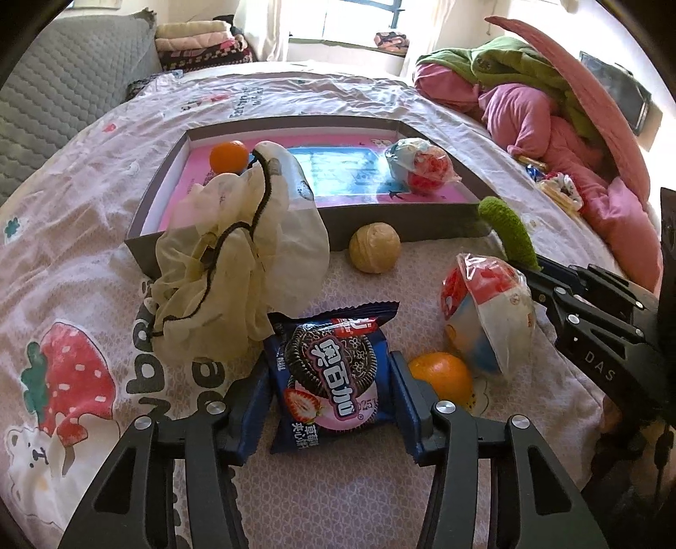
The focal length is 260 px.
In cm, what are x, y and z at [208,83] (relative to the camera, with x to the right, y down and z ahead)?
(-38.0, -62.2, 53.3)

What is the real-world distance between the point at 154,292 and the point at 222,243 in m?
0.058

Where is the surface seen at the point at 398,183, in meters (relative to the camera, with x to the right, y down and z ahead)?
(0.064, -0.107, 0.241)

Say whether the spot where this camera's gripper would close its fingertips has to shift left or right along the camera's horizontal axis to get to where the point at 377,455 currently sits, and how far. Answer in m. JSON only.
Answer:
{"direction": "right", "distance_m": 0.021}

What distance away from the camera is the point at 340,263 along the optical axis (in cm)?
16.6

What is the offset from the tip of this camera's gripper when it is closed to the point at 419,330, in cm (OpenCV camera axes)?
(4.9, -1.2, 1.2)

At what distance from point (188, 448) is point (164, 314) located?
0.071 metres

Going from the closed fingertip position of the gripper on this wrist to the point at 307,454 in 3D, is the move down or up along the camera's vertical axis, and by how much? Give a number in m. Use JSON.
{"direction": "down", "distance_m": 0.040}

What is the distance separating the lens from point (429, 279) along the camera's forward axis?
166mm

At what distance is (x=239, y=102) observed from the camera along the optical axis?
393 millimetres

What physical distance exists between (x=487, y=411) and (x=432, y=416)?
74mm

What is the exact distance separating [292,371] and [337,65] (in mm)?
1818

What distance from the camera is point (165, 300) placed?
0.358 ft

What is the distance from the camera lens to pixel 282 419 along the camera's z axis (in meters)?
0.096

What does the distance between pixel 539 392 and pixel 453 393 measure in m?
0.084

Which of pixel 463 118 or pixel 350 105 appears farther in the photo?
pixel 463 118

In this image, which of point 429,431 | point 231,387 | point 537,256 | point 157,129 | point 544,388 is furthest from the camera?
point 157,129

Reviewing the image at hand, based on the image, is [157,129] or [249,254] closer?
[249,254]

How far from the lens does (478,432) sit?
6.1 cm

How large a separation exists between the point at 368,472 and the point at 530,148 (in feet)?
2.353

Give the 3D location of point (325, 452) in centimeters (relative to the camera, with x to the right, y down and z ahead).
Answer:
(-0.4, 7.4, 10.3)

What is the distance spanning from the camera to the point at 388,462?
0.328 ft

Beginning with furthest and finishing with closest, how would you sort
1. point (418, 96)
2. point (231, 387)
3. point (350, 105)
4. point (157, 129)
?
point (418, 96) → point (350, 105) → point (157, 129) → point (231, 387)

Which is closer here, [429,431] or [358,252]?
[429,431]

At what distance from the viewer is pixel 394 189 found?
0.763 feet

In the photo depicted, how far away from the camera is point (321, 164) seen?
0.249m

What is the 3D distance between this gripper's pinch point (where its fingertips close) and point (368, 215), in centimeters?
9.0
